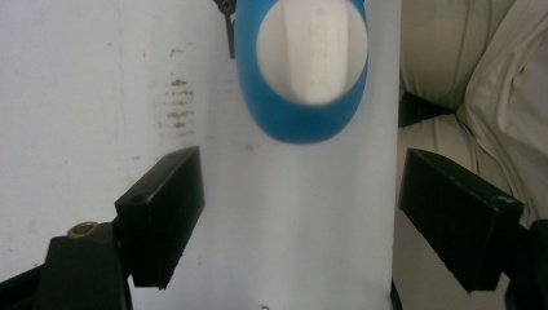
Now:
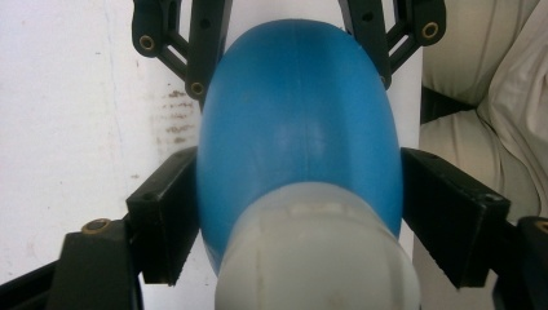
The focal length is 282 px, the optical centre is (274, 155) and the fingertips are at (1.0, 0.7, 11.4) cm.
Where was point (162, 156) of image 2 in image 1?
[162, 140]
